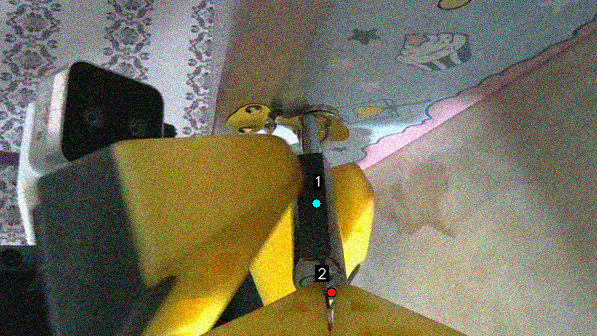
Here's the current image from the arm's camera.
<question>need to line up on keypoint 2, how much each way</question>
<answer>0.0 inches right, 0.4 inches up.</answer>
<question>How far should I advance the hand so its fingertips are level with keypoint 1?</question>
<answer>0.6 inches.</answer>
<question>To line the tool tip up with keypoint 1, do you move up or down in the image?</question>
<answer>Up.</answer>
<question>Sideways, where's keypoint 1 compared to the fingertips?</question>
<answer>0.1 inches left.</answer>
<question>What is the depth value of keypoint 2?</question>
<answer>3.4 inches.</answer>
